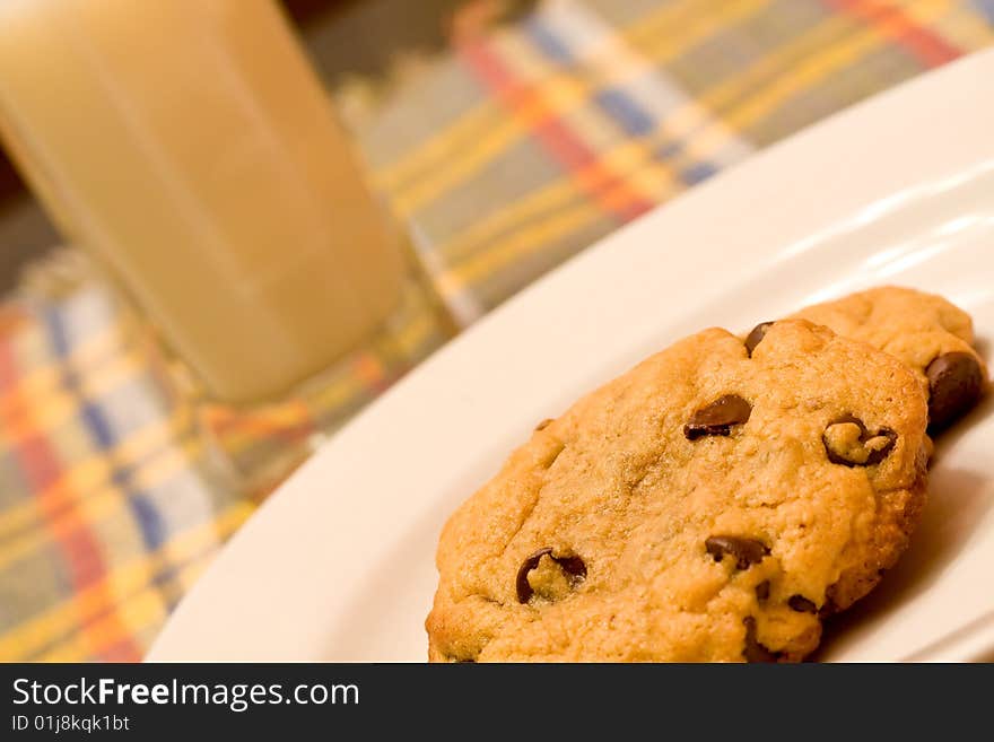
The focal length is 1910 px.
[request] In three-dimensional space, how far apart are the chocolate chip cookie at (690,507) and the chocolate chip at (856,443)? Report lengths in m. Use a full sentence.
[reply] The straight-line distance between the chocolate chip cookie at (690,507) and the chocolate chip at (856,443) is 0.024 m.
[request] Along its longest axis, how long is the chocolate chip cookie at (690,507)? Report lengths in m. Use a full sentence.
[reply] The longest measurement of the chocolate chip cookie at (690,507) is around 0.074 m.
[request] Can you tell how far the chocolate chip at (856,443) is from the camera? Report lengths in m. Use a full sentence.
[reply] The chocolate chip at (856,443) is at a depth of 0.259 m.
